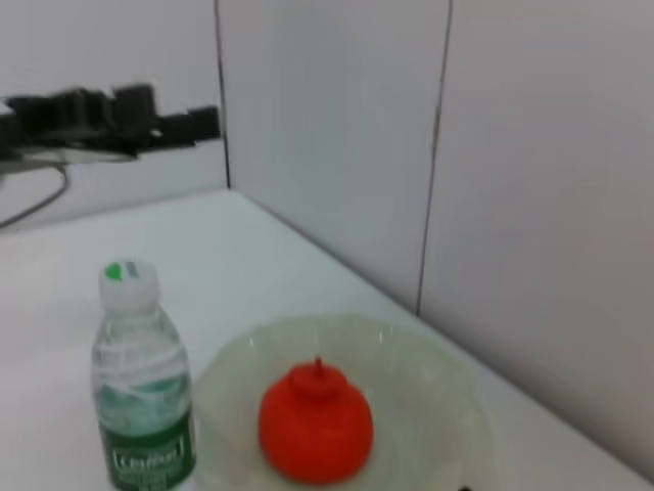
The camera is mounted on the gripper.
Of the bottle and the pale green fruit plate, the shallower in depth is the bottle.
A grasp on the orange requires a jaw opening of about 3 inches.
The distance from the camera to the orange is 17 inches.
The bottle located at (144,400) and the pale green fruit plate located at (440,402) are 9 inches apart.
